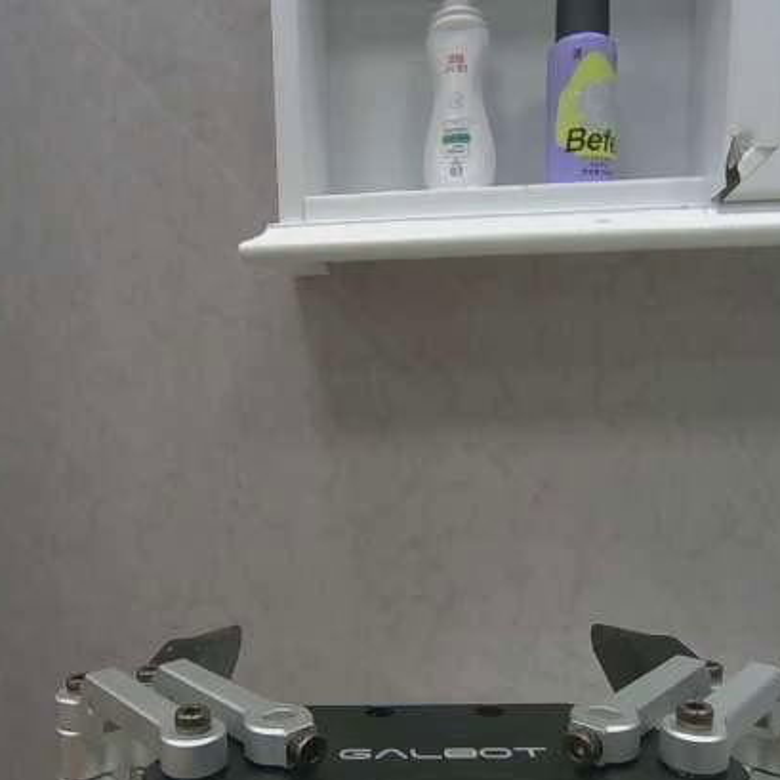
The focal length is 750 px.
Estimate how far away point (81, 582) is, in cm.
67.4
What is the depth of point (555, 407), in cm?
58.7
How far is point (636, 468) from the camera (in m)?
0.586
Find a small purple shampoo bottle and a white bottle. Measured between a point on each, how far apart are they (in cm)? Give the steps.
Small purple shampoo bottle: pixel (580, 132), depth ≈ 48.3 cm
White bottle: pixel (458, 161), depth ≈ 50.7 cm
Difference in the image plane ≈ 7.7 cm
Depth difference = 50.7 - 48.3 = 2.4 cm
Distance = √(difference in the image plane² + depth difference²) = √(7.7² + 2.4²) = 8.1 cm
